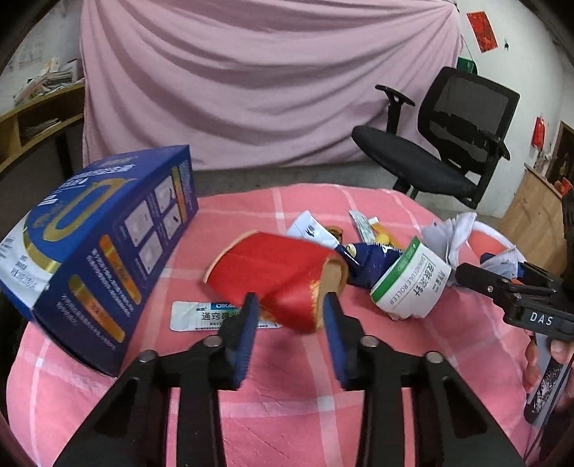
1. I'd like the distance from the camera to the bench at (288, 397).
10.0 centimetres
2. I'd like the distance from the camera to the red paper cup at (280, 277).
12.7 centimetres
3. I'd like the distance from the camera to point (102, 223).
8.6 centimetres
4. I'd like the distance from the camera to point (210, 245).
19.4 centimetres
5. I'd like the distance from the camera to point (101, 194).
10.7 centimetres
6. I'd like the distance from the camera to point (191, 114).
75.4 centimetres
